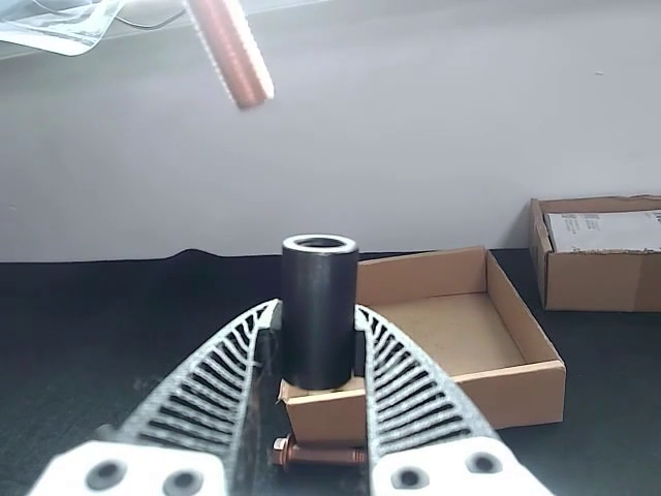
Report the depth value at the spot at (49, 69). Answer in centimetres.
48.5 cm.
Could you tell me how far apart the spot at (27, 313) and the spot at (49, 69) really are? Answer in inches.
10.0 in.
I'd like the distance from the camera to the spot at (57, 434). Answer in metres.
0.324 m.
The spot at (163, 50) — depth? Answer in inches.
17.6 in.
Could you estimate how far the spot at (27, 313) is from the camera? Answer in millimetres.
492 mm.
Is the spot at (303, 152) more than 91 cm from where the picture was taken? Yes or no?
No.
